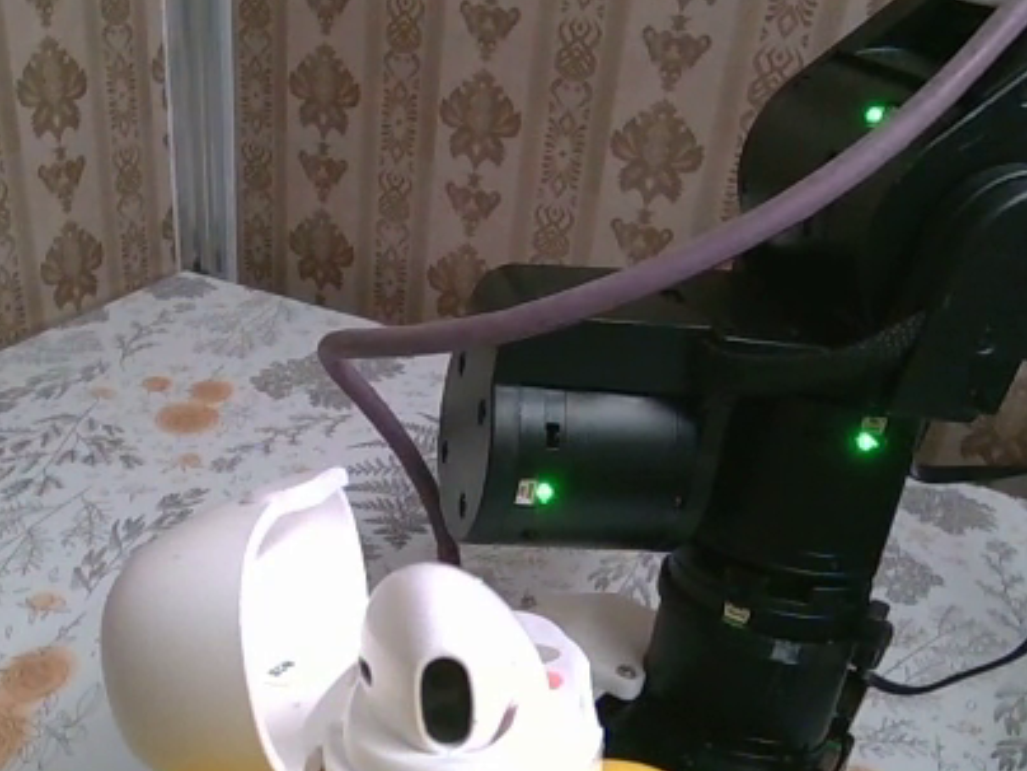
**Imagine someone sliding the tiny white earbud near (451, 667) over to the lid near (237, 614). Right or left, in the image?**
Left.

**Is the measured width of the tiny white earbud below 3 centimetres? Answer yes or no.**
Yes.

